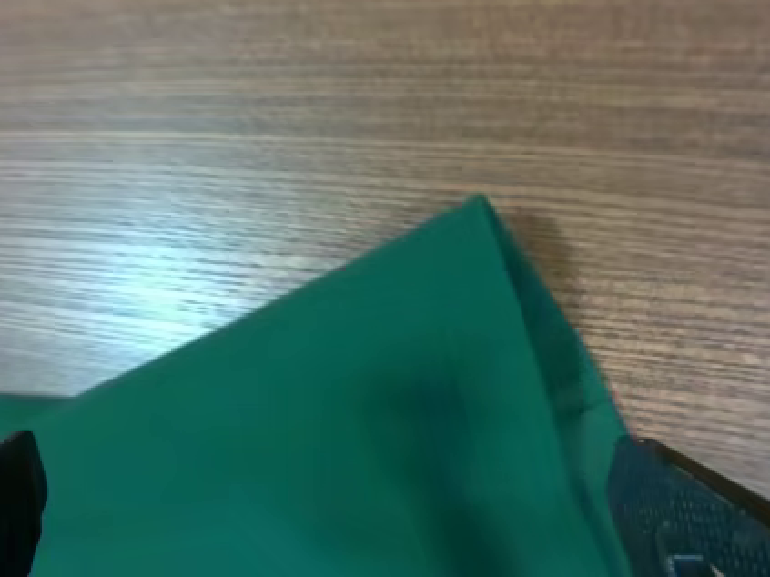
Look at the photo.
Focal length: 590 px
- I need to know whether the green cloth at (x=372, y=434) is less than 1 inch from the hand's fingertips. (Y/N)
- N
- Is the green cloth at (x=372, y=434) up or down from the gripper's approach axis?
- down
